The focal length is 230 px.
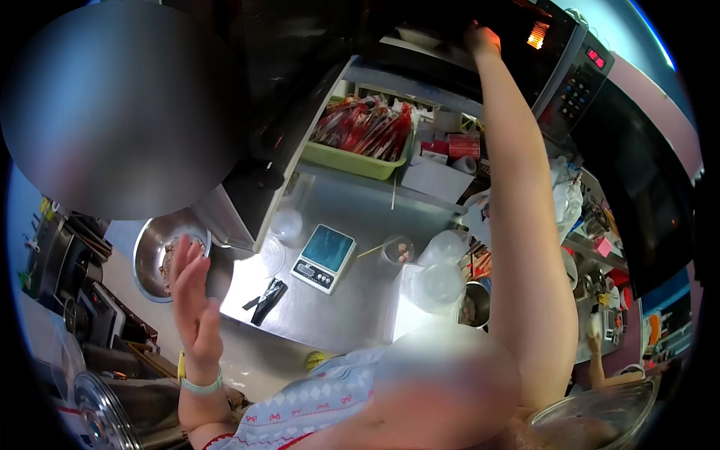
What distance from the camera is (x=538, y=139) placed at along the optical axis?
0.21 meters

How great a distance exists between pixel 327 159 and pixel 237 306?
21.60 inches

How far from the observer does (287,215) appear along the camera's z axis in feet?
2.64

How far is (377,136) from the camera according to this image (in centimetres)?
62.8

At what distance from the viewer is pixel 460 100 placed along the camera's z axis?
0.37 metres

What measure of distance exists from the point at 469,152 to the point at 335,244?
50.8 centimetres

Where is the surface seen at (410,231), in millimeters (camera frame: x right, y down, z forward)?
(211, 18, 926)

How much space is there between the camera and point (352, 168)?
61.3cm

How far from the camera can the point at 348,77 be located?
36.5 cm

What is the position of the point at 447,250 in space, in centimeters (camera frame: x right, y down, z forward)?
(24.9, 6.7, 61.1)

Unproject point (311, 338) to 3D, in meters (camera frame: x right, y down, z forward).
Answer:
(-0.144, 0.345, 0.646)

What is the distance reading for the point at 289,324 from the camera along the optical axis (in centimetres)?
66.2

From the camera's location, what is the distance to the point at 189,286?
183 mm

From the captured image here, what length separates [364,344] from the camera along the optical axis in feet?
2.18
